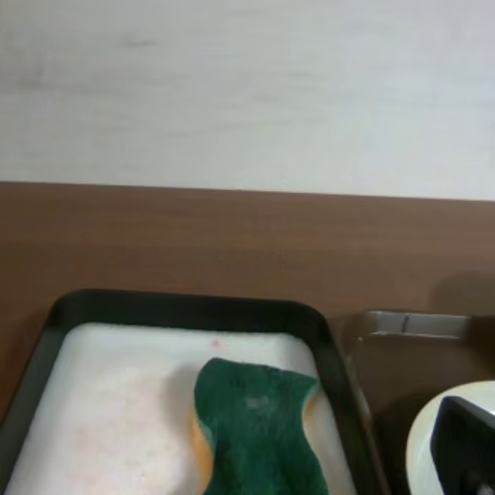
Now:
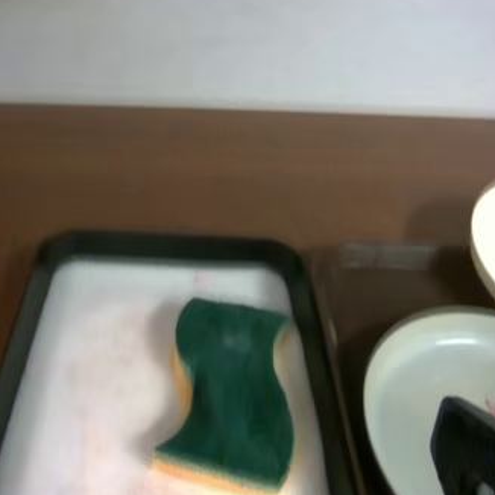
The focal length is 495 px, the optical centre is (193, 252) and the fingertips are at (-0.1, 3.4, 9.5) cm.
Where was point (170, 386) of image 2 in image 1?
[189, 453]
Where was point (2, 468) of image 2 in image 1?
out of view
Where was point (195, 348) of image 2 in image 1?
[215, 410]
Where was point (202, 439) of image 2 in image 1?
out of view
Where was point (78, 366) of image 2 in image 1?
[86, 431]
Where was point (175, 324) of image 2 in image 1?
[194, 385]
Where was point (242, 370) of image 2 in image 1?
[268, 435]
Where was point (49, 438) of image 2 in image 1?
out of view
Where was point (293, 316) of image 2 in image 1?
[321, 382]
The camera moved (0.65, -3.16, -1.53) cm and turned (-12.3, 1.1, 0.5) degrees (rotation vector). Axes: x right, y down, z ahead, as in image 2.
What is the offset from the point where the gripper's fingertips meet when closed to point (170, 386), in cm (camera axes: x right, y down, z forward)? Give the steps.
In image 1: (189, 453)
Lens distortion: small
Without the rotation = (189, 453) rotated by (12.3, -1.1, -0.5) degrees = (181, 338)
Shift in y = 338 - 386 = -48 px
Pixels from centre = 338 - 252 = 86 px
Depth = (focal length * move down - pixels from centre * move ahead) / shift = (495 * (-3.16) - 86 * (-1.53)) / (-48) = (-1564.2 - (-131.58)) / (-48) = -1432.62 / (-48) = 29.8 cm
Right of the camera = (x - centre x) * depth / focal length = (170 - 193) * 29.8 / 495 = -1.4 cm
Down from the camera = (y - centre y) * depth / focal length = (386 - 252) * 29.8 / 495 = 8.1 cm
From the fingertips = (right, down, depth) - fingertips = (-1.4, 8.1, 29.8) - (-0.1, 3.4, 9.5) = (-1.3, 4.7, 20.3) cm
Between the fingers? no
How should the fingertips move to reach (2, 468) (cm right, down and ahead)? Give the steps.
In image 1: out of view, so can't triangulate
Estimated depth ~ 26.0 cm
Right of the camera ~ -10.2 cm
Down from the camera ~ 11.4 cm
From the fingertips = (right, down, depth) - fingertips = (-10.2, 11.4, 26.0) - (-0.1, 3.4, 9.5) = (-10.1, 8.0, 16.5) cm
Between the fingers? no
